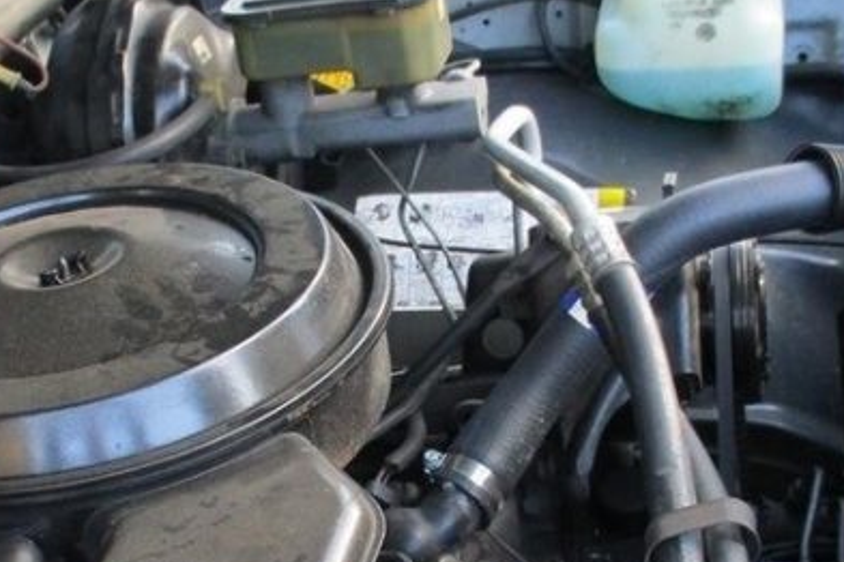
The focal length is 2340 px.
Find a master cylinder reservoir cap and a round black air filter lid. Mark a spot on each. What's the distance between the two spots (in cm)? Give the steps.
Master cylinder reservoir cap: at (344, 24), depth ≈ 180.6 cm
Round black air filter lid: at (80, 327), depth ≈ 148.7 cm
Difference in the image plane ≈ 30.3 cm
Depth difference = 180.6 - 148.7 = 31.9 cm
Total distance = sqrt(difference in the image plane^2 + depth difference^2) = sqrt(30.3^2 + 31.9^2) = 44.0 cm
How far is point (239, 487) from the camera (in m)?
1.405
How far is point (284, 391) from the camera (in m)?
1.441
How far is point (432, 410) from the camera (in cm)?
174.3
